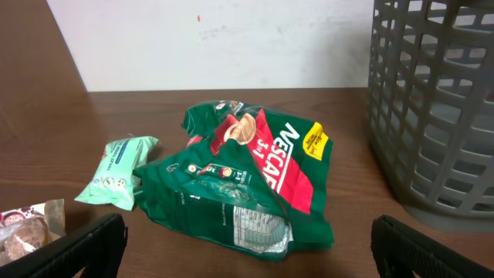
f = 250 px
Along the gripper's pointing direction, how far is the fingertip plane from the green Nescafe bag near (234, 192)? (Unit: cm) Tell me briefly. Looks like 11.7 centimeters.
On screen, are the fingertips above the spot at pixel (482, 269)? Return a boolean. True.
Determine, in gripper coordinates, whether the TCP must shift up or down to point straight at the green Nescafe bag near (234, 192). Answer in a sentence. Move the gripper down.
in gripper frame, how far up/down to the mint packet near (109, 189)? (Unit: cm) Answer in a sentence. It's 13.0 centimeters down.
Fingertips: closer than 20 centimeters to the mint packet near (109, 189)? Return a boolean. false
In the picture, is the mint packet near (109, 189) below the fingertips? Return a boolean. False.
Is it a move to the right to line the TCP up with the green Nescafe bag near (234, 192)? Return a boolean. false
